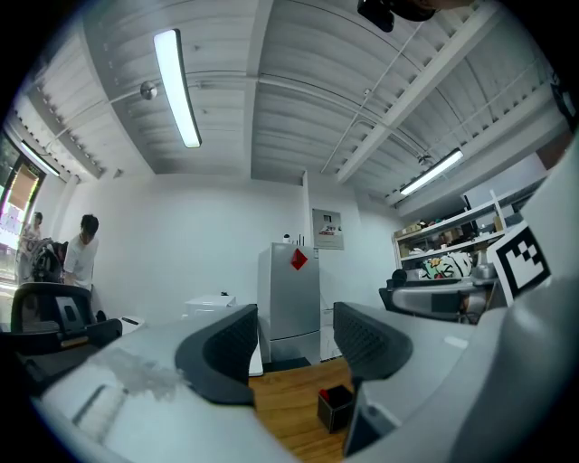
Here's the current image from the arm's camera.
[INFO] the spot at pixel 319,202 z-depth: 6.3 ft
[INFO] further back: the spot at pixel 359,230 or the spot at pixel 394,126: the spot at pixel 359,230
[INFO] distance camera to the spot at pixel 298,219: 6.5 ft
